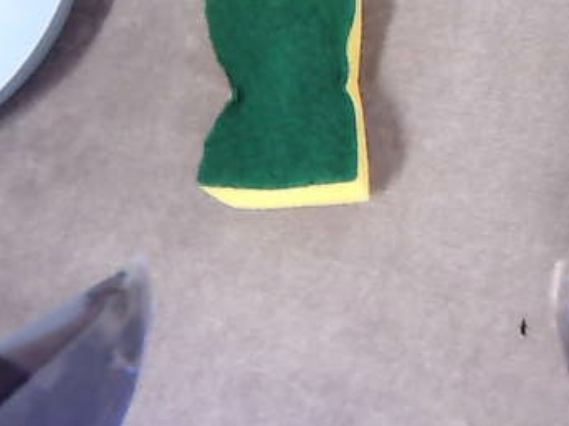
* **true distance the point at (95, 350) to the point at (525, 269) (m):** 0.215
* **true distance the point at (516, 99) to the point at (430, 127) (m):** 0.037
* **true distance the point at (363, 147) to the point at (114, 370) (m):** 0.202
